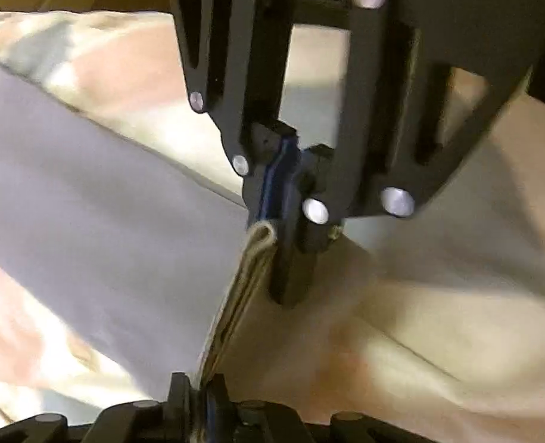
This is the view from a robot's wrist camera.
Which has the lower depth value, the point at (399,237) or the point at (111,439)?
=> The point at (111,439)
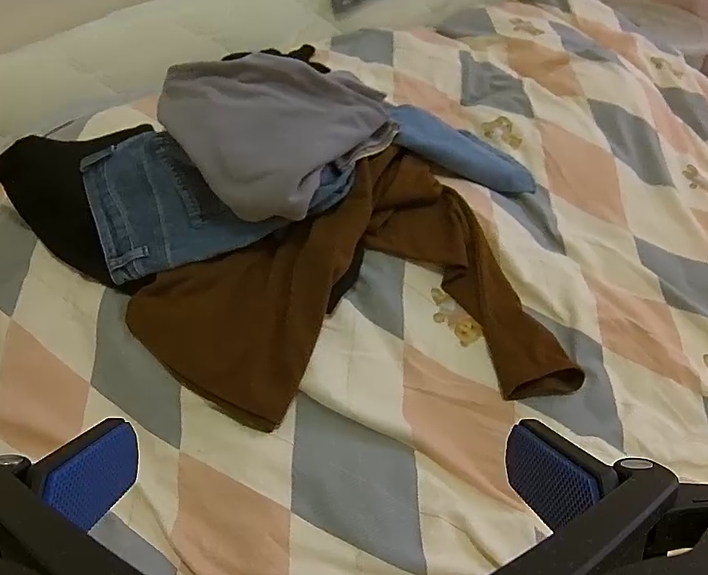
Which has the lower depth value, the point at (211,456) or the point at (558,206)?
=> The point at (211,456)
